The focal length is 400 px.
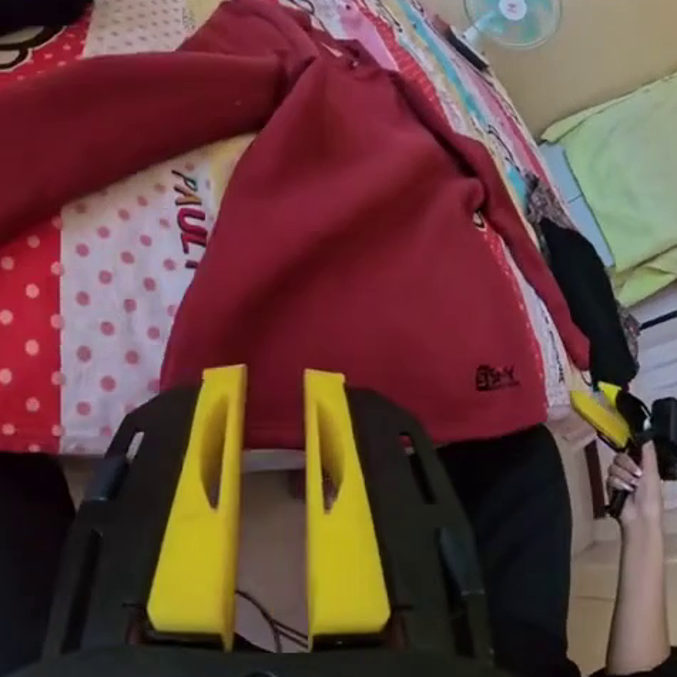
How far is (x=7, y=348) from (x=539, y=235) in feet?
3.13

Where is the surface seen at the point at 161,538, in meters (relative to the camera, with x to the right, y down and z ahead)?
(-0.033, 0.038, 0.066)

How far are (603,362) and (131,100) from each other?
93.6 centimetres

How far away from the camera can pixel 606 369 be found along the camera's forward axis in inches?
31.04

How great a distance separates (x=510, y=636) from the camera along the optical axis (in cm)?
33.3

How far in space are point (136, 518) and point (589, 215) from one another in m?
2.46

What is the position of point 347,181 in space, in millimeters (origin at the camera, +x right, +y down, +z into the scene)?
(10, -135, 337)

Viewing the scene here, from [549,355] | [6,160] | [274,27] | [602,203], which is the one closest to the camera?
[6,160]

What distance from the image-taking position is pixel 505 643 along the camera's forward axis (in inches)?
12.79

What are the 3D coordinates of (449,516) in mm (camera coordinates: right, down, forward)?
(25, 37, 79)

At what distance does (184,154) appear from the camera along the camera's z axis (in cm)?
27.4

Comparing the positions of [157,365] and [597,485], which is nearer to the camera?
[157,365]

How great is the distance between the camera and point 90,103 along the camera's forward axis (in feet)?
0.62

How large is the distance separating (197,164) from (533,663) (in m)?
0.56

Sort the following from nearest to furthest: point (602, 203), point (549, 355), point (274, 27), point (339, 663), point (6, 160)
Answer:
point (339, 663), point (6, 160), point (274, 27), point (549, 355), point (602, 203)

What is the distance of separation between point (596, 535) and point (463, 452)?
99.03 inches

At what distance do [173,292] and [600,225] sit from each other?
2.33m

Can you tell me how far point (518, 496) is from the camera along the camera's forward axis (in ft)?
1.58

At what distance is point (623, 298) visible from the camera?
1960 millimetres

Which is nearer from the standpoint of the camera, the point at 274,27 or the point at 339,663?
the point at 339,663

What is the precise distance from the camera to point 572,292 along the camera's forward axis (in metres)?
0.82

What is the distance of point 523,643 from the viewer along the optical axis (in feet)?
1.07
